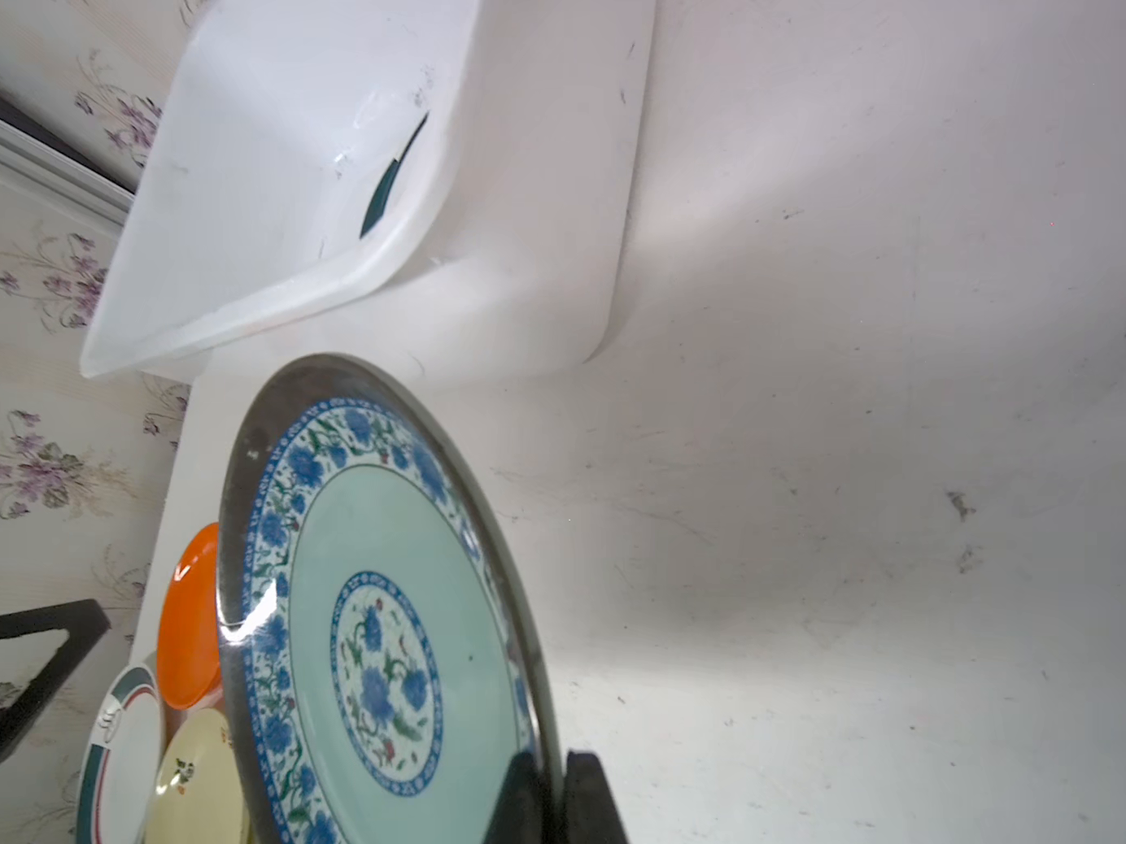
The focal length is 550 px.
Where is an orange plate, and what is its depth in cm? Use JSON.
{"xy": [188, 627], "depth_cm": 50.6}
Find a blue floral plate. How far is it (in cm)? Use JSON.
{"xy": [383, 664], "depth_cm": 14.3}
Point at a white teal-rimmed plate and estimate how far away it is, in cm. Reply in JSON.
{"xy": [123, 752], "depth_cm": 54.1}
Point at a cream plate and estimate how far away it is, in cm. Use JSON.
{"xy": [198, 824], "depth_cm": 43.3}
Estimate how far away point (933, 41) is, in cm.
23.5
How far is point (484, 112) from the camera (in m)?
0.189
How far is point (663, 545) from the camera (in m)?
0.254
